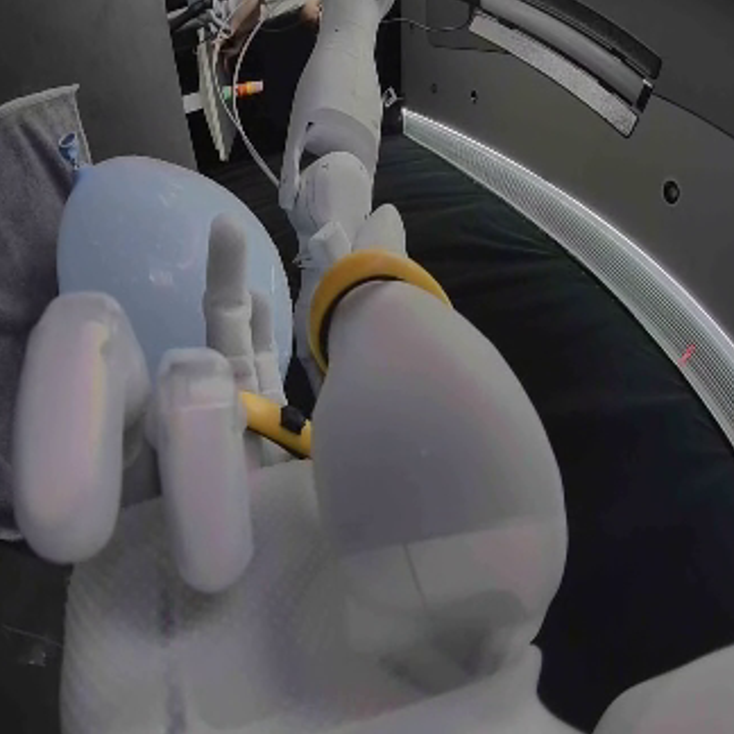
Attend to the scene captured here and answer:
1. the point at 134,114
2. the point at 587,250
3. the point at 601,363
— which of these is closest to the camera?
the point at 134,114

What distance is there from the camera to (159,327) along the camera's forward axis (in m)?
0.141

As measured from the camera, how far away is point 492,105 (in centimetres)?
165.4

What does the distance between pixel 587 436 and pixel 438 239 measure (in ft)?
3.467

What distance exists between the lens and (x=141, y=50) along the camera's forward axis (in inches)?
11.72

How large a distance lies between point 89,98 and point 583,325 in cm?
161.3

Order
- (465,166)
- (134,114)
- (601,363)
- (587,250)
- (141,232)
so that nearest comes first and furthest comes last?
1. (141,232)
2. (134,114)
3. (601,363)
4. (587,250)
5. (465,166)

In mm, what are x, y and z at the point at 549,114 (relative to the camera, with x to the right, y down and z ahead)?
(1062, -1072, 1313)

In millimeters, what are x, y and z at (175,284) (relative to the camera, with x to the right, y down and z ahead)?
(-104, -35, 143)

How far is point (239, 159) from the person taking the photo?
228.8cm

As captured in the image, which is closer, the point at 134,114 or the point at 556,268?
the point at 134,114

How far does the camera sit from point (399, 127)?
2.761m

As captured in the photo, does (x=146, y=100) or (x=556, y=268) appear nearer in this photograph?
(x=146, y=100)

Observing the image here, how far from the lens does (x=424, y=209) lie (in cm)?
175.5

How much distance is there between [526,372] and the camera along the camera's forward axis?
1040 millimetres

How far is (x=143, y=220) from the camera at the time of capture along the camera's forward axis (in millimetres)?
134

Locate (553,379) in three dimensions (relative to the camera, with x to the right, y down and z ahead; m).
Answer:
(0.683, 0.051, 1.020)

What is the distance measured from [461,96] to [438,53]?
1.326 ft

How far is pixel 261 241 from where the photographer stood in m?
0.199

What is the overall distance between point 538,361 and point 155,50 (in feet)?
4.393

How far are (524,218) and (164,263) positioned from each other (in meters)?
2.085

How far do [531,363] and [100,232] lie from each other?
47.69 inches

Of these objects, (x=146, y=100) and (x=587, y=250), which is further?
(x=587, y=250)
